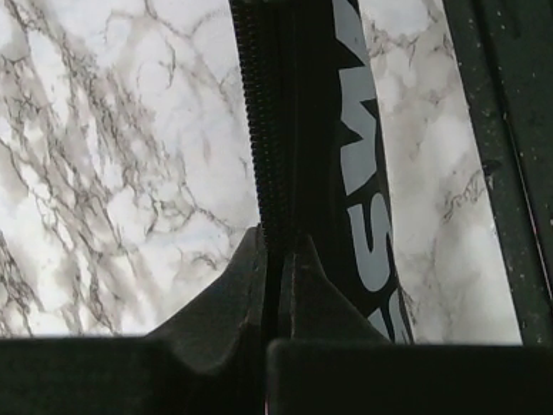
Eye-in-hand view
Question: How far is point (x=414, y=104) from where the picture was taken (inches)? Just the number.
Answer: 14.2

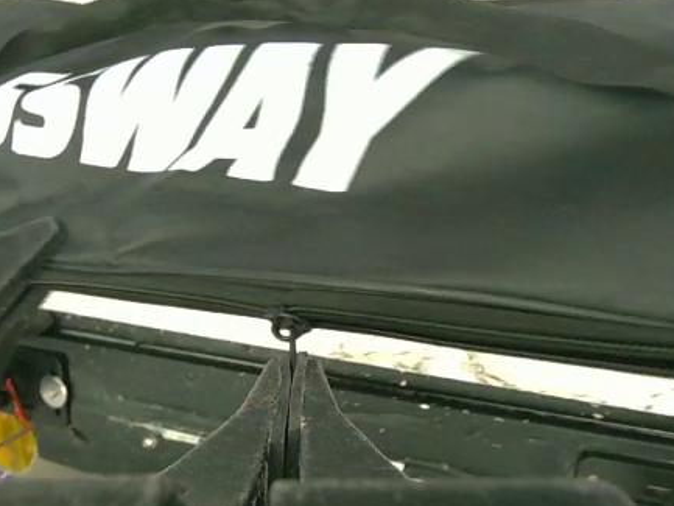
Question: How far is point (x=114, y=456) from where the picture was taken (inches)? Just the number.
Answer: 20.1

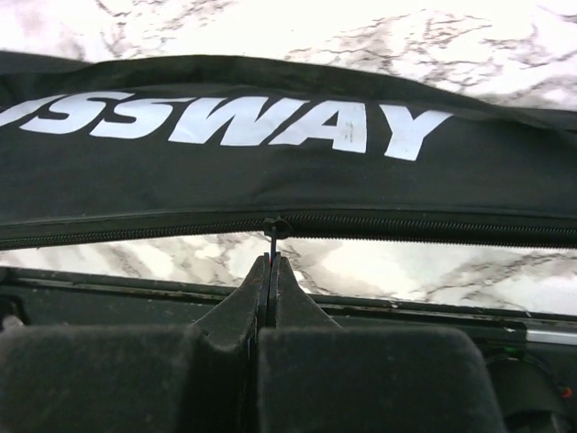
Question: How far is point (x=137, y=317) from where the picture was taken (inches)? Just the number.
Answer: 15.0

